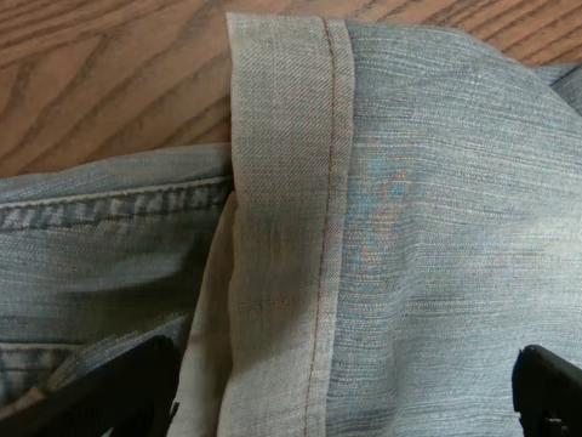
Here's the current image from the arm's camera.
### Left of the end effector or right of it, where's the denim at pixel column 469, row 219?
right

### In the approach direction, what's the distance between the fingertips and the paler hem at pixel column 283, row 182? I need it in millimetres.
33

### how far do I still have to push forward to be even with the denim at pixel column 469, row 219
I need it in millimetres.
56

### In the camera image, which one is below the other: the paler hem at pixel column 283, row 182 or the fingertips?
the fingertips

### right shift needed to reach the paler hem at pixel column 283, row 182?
no

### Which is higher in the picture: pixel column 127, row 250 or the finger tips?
pixel column 127, row 250

